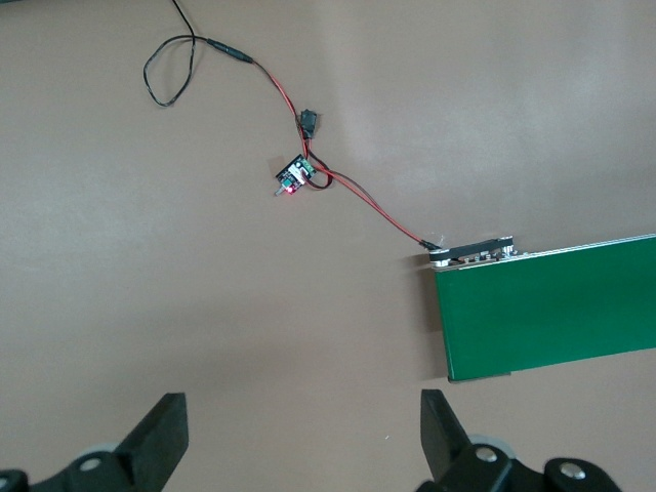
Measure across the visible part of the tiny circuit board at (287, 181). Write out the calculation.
Physical size ≈ 6.6 cm
Edge pixels: (274, 193), (309, 162)
Size in pixels = sqrt((309 - 274)^2 + (193 - 162)^2) = 47 px
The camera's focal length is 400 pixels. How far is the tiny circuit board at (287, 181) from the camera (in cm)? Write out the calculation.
Depth = focal length * physical size / size in pixels = 400 * 6.6 / 47 = 56.2 cm
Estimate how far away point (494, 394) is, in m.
0.60
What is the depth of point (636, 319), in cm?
51.6
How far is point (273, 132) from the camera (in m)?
0.56
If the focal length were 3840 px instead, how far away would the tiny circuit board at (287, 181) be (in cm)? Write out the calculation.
Depth = focal length * physical size / size in pixels = 3840 * 6.6 / 47 = 539.2 cm
